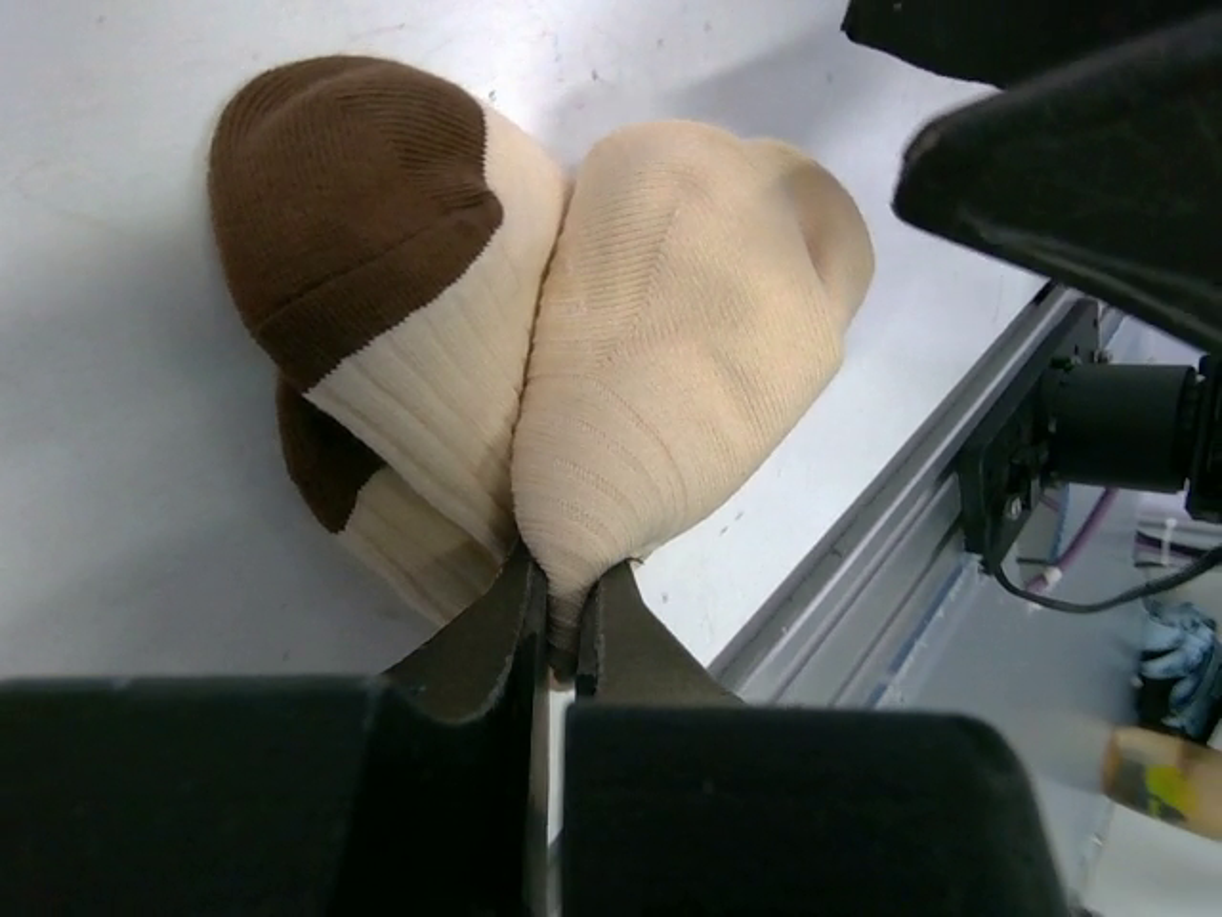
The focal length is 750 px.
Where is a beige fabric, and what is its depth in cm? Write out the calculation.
Location: (690, 329)
Edge pixels: (533, 354), (787, 431)
Size in the image = √((787 − 533)² + (431 − 354)²) = 265 px
True size ≈ 4.7 cm
Distance = focal length × true size / size in the image = 750 × 4.7 / 265 = 13.3 cm
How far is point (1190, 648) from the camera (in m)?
0.703
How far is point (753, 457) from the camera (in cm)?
13.3
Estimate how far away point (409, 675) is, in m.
0.079
